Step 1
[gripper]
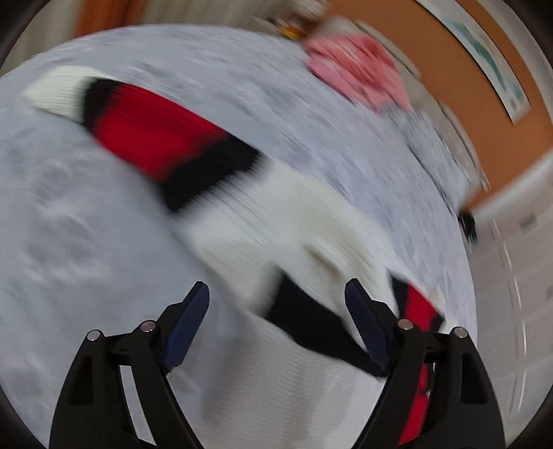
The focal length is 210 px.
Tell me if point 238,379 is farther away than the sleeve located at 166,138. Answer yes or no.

no

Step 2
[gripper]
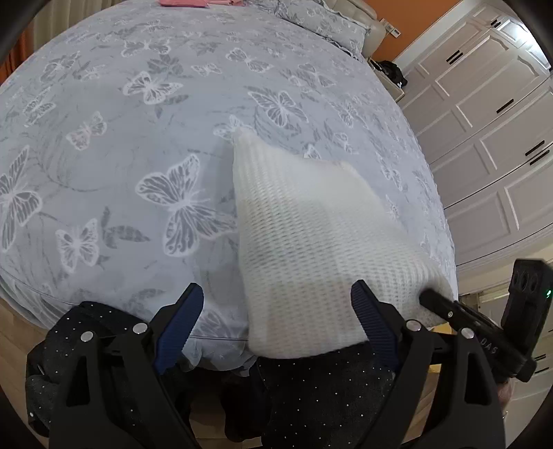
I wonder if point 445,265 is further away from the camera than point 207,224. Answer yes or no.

yes

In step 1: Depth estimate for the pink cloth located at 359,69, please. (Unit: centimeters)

83

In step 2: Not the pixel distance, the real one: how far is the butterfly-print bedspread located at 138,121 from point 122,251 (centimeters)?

20

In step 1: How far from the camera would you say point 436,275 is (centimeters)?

41

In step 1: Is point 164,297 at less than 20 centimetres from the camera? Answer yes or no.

yes

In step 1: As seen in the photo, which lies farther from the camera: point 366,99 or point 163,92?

point 366,99

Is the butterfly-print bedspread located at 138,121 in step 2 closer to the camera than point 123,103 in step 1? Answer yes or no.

no

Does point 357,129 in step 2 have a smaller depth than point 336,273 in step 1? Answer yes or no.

no

